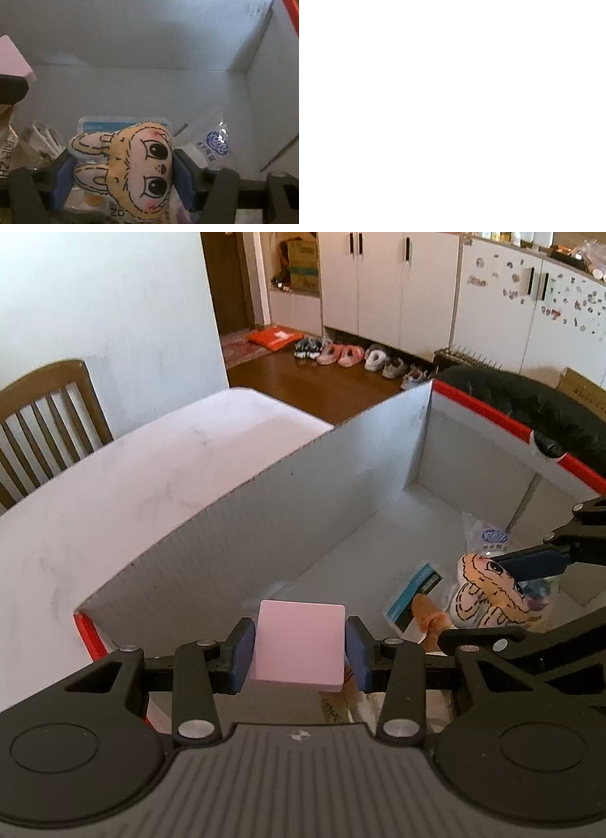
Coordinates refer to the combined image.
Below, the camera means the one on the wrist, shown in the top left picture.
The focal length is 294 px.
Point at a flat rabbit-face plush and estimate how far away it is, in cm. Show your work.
Position in the image: (131, 169)
Opposite edges: (117, 131), (133, 217)
Apparent size = sqrt((133 - 117)^2 + (217 - 131)^2) = 87 px
True size ≈ 4.0 cm
Depth = focal length * true size / apparent size = 294 * 4.0 / 87 = 13.5 cm
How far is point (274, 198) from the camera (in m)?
0.071
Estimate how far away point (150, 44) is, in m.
0.251
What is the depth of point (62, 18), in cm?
23.2
